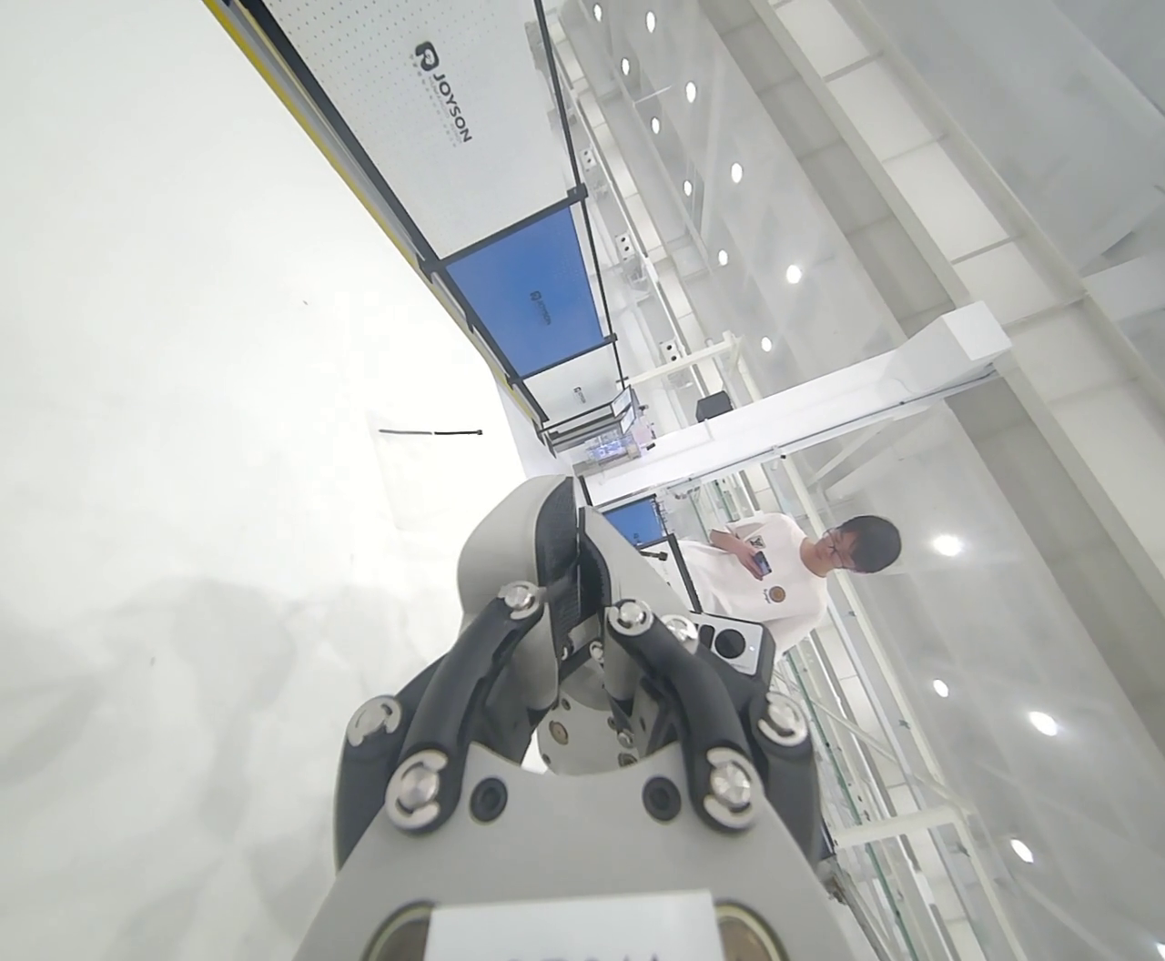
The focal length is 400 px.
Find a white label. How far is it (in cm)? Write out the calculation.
Position in the image: (637, 925)
Opposite edges: (430, 925), (715, 925)
Span in the image = 715 - 430 = 285 px
True span ≈ 3.4 cm
Depth = focal length · true span / span in the image = 400 · 3.4 / 285 = 4.8 cm
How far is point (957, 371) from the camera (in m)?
2.541
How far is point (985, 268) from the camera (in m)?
2.716
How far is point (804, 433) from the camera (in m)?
3.123
